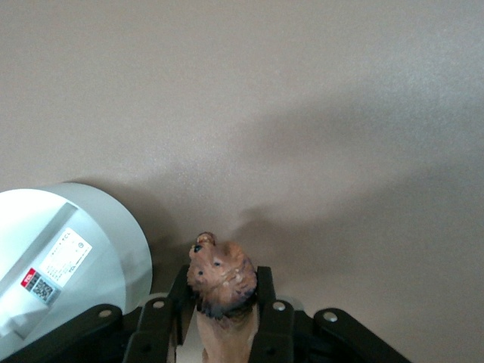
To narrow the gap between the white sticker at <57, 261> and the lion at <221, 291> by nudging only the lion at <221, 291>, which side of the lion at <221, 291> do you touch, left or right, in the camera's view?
right

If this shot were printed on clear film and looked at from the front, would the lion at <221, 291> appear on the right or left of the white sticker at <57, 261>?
right

